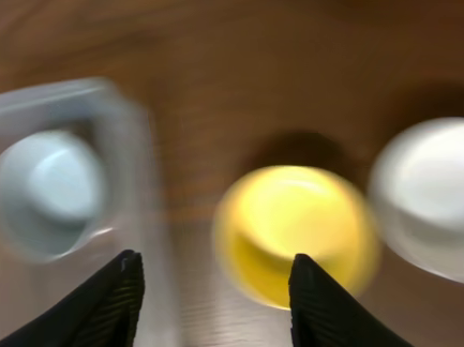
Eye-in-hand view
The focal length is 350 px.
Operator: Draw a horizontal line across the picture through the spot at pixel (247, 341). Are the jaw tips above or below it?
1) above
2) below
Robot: 1) above
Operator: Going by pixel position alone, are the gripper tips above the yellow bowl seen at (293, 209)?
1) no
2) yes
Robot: 1) no
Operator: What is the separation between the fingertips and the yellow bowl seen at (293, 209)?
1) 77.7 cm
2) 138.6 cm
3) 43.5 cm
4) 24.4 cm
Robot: 4) 24.4 cm
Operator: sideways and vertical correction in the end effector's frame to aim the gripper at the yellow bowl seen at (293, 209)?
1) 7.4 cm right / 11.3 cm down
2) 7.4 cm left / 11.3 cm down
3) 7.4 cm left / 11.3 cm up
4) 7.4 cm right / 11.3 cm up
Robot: 1) 7.4 cm right / 11.3 cm down
